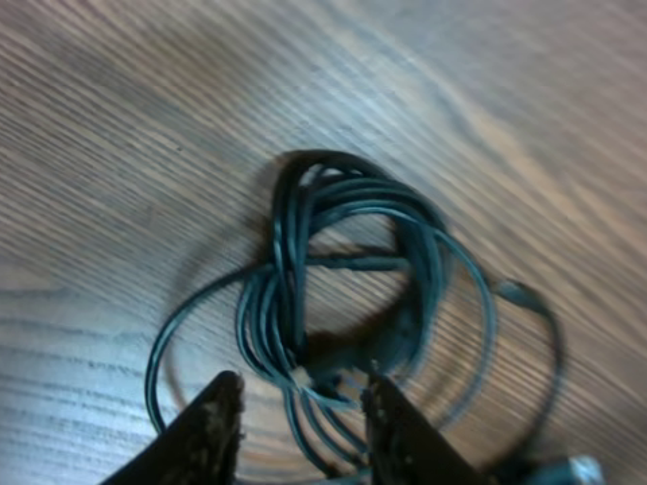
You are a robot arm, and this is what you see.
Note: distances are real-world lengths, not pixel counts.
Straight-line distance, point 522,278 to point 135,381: 19.5 centimetres.
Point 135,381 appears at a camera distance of 20.0 centimetres.
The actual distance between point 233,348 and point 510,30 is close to 18.9 centimetres.
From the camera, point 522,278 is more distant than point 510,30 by 3.2 centimetres.
